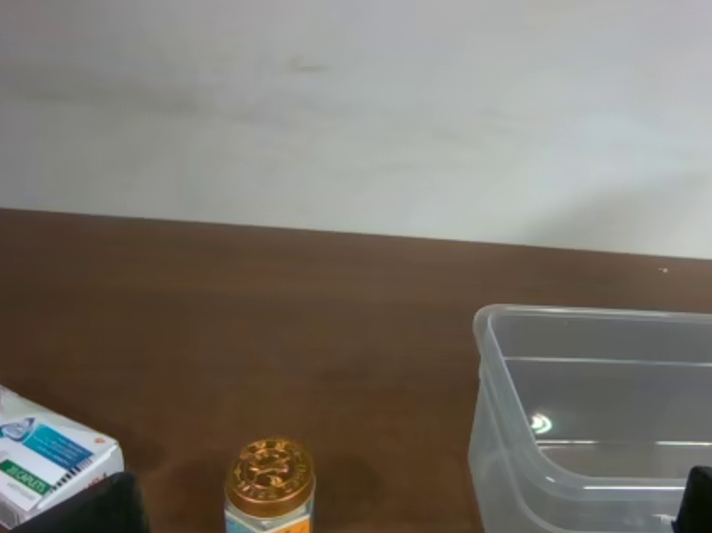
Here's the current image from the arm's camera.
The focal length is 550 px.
Q1. is the gripper right of the gold lid located at (269,504)
A1. yes

Q2. In the gripper frame, how far must I translate up or down so I'm aligned with the gold lid located at (269,504)? I need it in cm. No need to be exact.
A2. 11cm down

